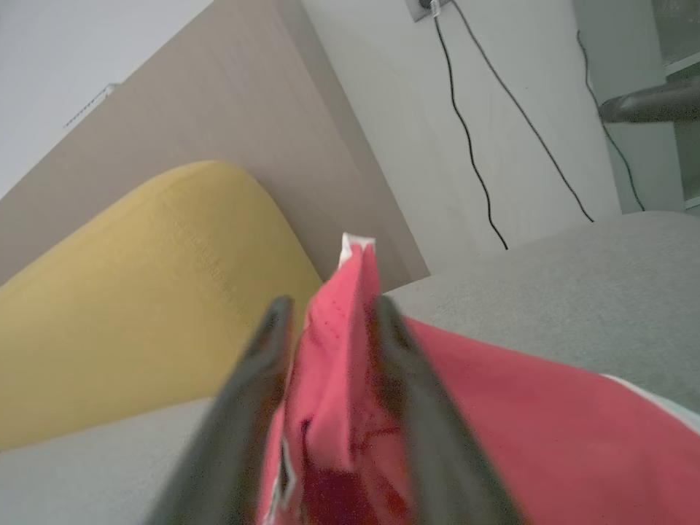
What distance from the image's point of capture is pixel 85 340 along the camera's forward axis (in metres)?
0.666

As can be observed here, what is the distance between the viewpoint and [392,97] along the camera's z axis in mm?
827

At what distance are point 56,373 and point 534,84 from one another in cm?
121.8

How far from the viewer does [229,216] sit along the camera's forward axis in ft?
1.886

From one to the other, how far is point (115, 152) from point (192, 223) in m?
0.483

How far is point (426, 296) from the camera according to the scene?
1.644 feet

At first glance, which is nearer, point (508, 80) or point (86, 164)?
point (508, 80)

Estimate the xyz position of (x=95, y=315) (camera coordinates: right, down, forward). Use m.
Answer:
(-0.472, 0.098, 0.626)

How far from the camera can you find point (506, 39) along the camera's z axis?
735 millimetres

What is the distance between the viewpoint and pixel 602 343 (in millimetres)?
289

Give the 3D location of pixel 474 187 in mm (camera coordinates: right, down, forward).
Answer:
(295, -179, 872)

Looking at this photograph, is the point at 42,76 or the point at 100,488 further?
the point at 42,76

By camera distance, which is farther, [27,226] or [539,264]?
[27,226]

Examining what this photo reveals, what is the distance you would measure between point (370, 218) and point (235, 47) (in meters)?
0.423

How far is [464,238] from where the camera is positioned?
0.915m

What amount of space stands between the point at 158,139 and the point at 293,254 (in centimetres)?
43.2

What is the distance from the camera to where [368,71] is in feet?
2.717
